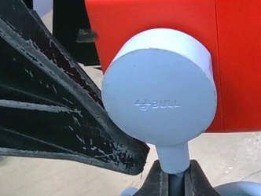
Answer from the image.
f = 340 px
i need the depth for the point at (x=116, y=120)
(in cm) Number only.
10.4
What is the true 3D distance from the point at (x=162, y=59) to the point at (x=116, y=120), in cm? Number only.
2.4
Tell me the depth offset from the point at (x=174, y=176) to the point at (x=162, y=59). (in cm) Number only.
-2.8
